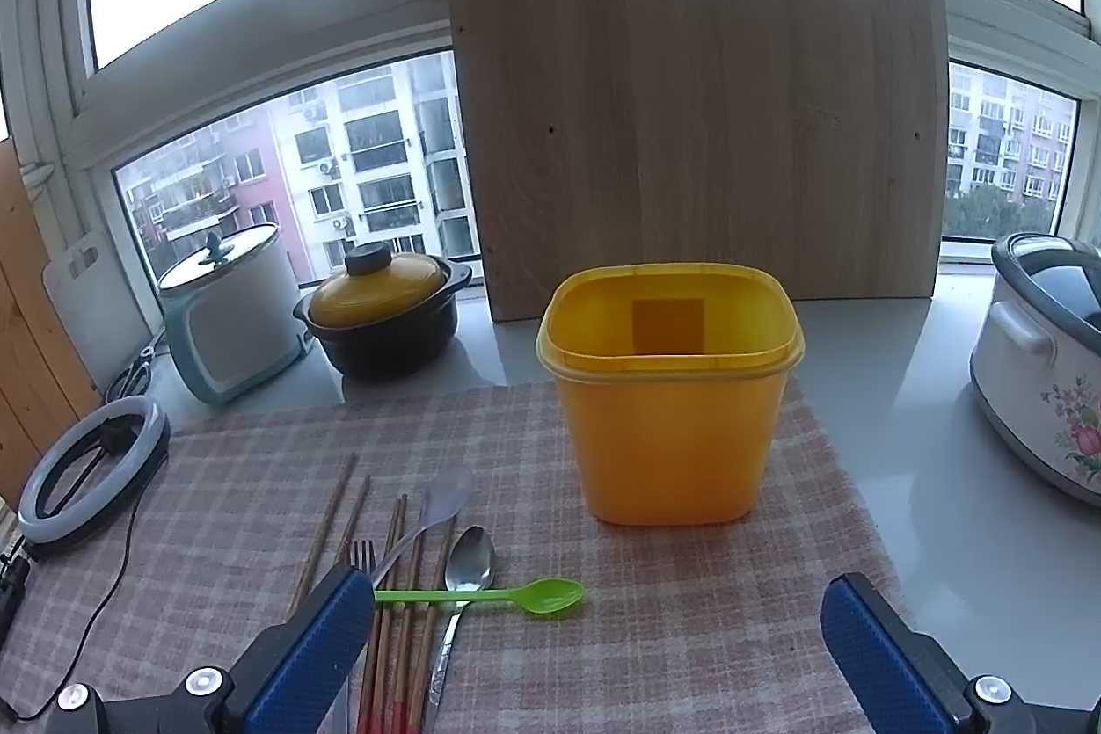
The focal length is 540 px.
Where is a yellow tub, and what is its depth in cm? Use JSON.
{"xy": [669, 361], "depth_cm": 26.2}
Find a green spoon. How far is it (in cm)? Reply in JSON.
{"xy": [547, 596], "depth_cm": 31.7}
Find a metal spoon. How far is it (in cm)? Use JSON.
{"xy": [474, 555], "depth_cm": 34.0}
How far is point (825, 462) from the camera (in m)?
0.389
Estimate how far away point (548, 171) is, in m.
0.514
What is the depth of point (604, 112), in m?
0.482
